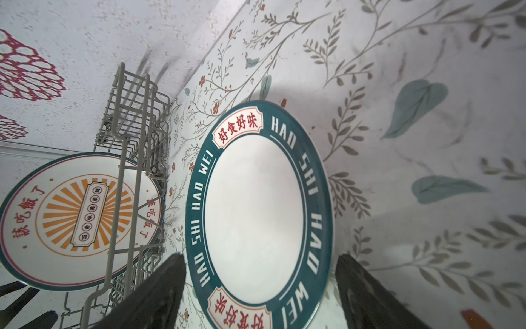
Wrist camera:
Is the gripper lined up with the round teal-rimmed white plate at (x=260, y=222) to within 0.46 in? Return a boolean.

False

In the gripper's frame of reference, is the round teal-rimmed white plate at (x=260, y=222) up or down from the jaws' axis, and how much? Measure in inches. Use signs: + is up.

-1.0

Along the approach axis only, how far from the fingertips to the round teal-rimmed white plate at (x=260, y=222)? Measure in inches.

2.1

